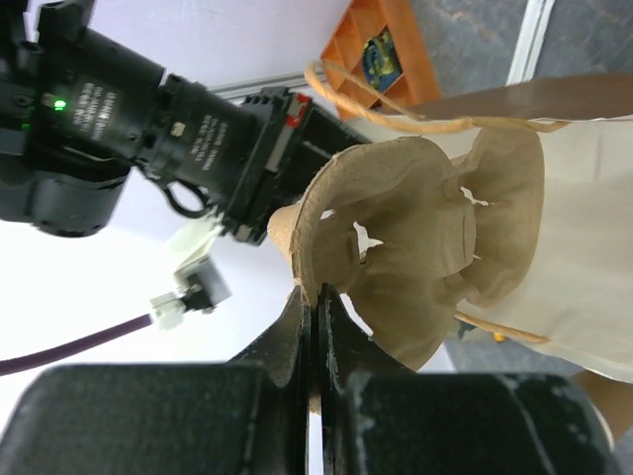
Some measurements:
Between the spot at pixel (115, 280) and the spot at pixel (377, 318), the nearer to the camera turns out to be the spot at pixel (377, 318).
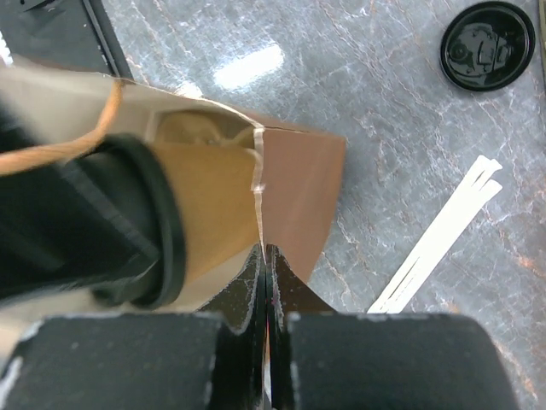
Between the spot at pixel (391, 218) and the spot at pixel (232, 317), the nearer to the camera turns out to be the spot at pixel (232, 317).
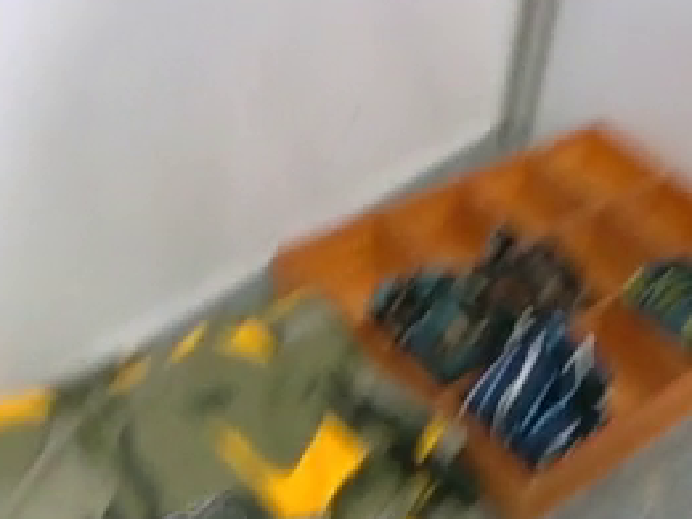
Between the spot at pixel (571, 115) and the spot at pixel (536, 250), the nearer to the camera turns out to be the spot at pixel (536, 250).
